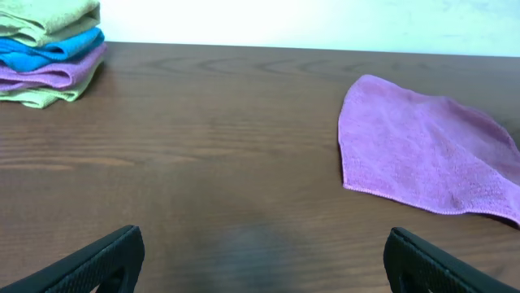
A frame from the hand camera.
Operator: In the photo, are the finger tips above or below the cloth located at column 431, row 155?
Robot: below
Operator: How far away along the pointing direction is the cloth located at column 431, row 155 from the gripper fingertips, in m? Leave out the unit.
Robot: 0.269
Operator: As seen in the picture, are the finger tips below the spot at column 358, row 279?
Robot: no
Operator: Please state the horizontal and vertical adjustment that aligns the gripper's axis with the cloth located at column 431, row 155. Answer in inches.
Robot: 9.7 to the right and 4.3 down
